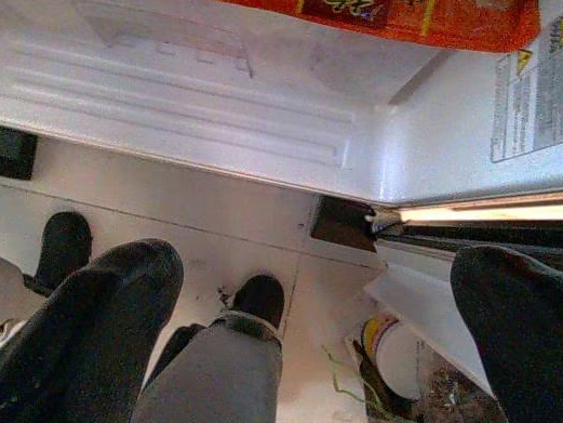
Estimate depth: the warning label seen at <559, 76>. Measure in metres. about 0.182 metres
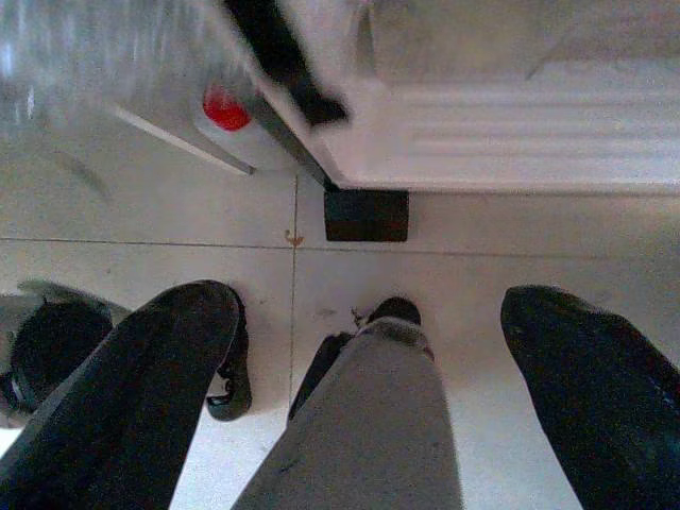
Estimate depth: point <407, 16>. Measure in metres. about 0.355 metres
